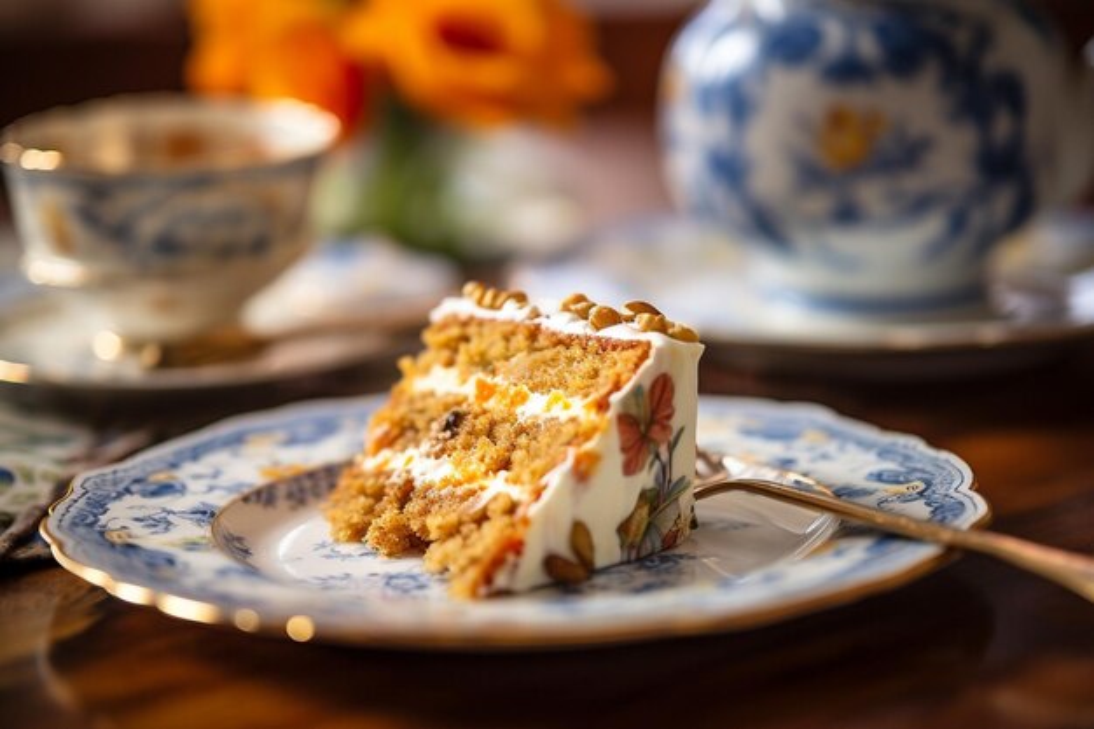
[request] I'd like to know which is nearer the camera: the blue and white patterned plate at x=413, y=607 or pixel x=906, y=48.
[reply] The blue and white patterned plate at x=413, y=607
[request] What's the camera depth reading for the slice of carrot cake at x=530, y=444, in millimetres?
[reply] 500 millimetres
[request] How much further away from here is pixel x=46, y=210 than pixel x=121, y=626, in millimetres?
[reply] 194 millimetres
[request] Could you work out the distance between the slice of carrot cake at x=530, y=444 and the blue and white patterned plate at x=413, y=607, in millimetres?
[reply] 62 millimetres
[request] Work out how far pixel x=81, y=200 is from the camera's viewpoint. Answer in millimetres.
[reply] 667 millimetres
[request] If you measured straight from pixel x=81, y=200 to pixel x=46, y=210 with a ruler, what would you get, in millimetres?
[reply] 13 millimetres
